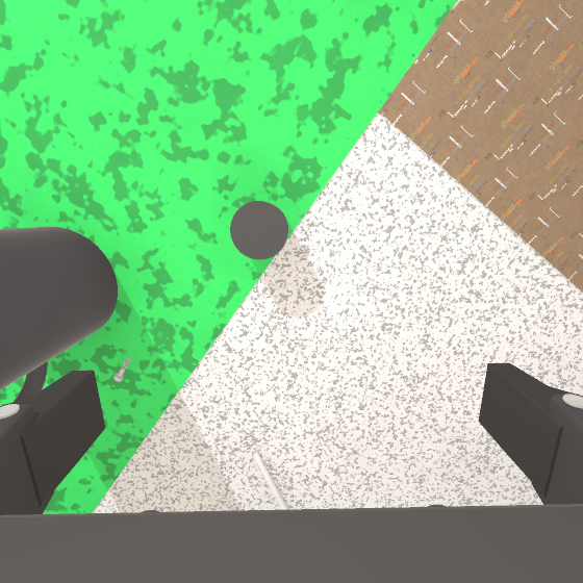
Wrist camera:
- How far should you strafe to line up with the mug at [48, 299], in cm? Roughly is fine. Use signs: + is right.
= -11
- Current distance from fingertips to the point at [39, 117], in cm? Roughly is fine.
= 22
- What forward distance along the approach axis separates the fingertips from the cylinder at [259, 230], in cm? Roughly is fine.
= 10
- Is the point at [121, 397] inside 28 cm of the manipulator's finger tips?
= yes
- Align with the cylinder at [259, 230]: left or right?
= left
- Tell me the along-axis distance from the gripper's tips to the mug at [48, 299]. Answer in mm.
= 63
